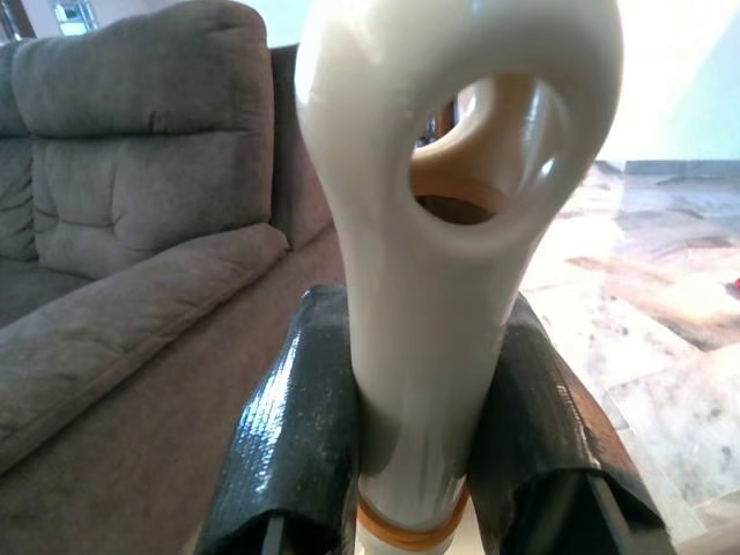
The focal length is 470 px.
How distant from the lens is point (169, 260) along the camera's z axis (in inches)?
31.52

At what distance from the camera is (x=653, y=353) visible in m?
1.225

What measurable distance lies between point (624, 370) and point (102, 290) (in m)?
1.169

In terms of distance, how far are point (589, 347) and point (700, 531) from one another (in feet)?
1.716

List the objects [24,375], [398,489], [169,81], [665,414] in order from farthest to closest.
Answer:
1. [665,414]
2. [169,81]
3. [24,375]
4. [398,489]

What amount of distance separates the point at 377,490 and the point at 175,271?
0.774 m

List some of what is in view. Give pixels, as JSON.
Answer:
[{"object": "broom", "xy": [445, 231]}]

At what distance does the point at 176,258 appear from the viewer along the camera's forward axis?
80.2cm

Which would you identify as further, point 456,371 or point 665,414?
point 665,414

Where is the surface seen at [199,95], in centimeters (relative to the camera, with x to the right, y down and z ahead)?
(-30.6, -31.6, 82.6)

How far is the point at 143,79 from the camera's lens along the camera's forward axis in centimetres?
84.2

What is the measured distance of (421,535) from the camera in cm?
8.3

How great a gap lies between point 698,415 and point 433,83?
49.30 inches

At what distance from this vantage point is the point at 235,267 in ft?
2.670

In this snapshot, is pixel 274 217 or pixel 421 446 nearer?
pixel 421 446

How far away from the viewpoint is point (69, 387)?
576 mm

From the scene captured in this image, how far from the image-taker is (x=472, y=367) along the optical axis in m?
0.061

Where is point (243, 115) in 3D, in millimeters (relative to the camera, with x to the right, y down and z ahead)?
(-232, -285, 837)
